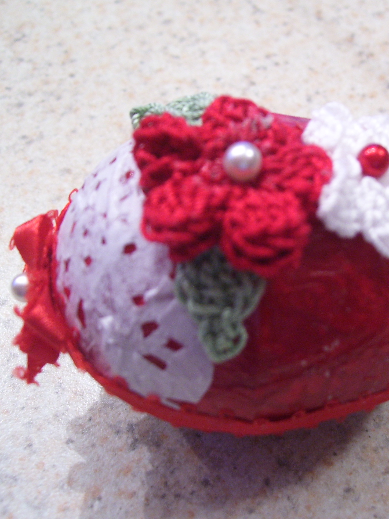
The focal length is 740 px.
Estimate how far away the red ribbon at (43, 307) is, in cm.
15.4
